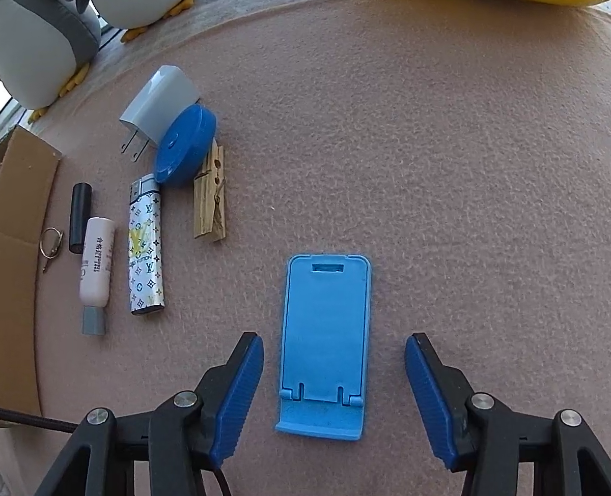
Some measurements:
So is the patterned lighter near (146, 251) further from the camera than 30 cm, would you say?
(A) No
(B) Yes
(A)
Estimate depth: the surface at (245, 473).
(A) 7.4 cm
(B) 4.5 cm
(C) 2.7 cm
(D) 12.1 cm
(D)
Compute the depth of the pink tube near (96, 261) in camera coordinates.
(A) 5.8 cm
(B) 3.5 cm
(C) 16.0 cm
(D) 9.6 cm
(C)
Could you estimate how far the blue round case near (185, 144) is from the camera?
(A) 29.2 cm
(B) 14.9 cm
(B)
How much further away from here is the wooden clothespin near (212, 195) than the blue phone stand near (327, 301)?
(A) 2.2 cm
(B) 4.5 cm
(A)
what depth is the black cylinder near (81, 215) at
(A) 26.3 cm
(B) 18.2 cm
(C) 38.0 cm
(B)
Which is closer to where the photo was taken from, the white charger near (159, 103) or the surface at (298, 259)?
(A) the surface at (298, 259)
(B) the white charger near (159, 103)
(A)
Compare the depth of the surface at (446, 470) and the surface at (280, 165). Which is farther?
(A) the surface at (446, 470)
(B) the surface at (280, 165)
(B)
